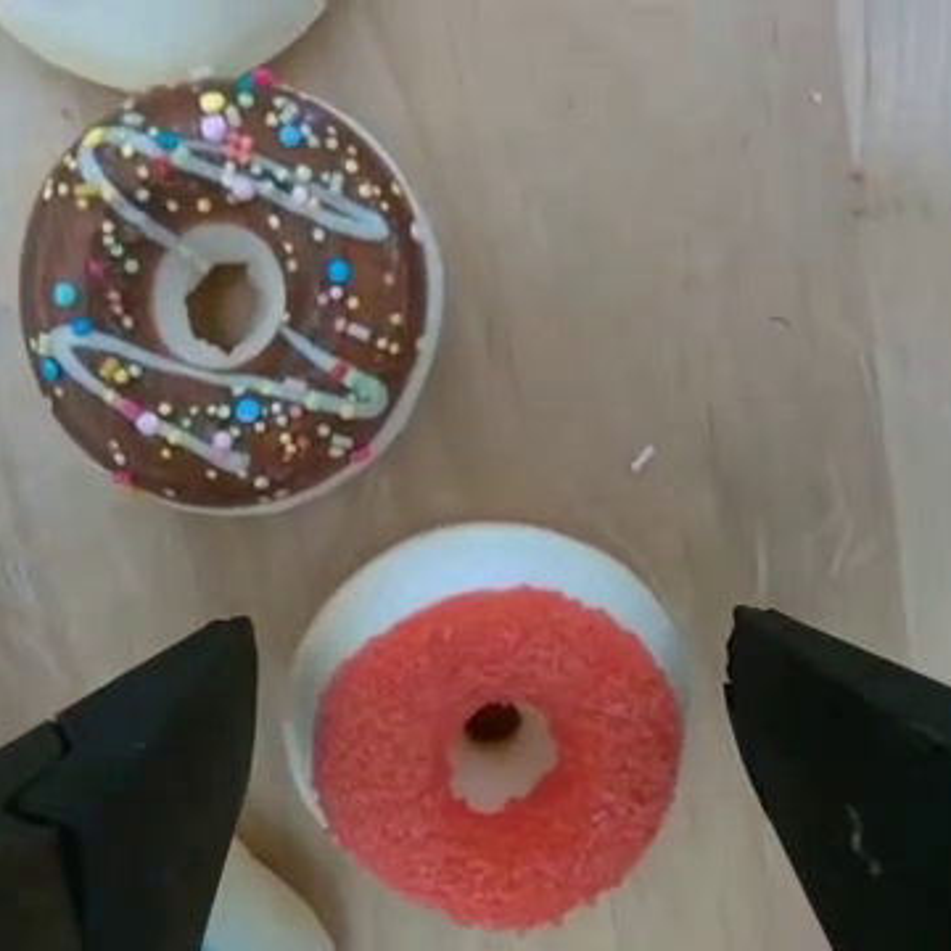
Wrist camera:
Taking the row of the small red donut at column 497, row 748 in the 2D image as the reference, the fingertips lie above it.
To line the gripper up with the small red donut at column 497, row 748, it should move 1 millimeter to the right and 8 millimeters down.
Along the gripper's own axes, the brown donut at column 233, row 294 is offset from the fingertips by 30 millimeters to the left, 42 millimeters up and 6 millimeters forward.
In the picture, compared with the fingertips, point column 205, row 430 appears higher.
